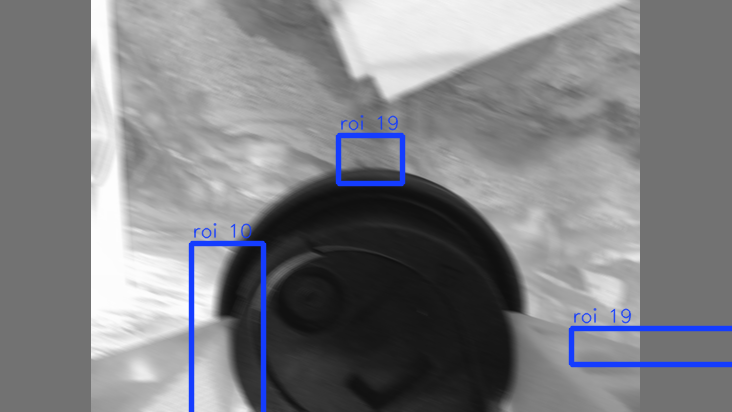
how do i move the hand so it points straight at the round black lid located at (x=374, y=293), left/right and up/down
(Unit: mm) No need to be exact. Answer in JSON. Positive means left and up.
{"left_mm": -1, "up_mm": 18}

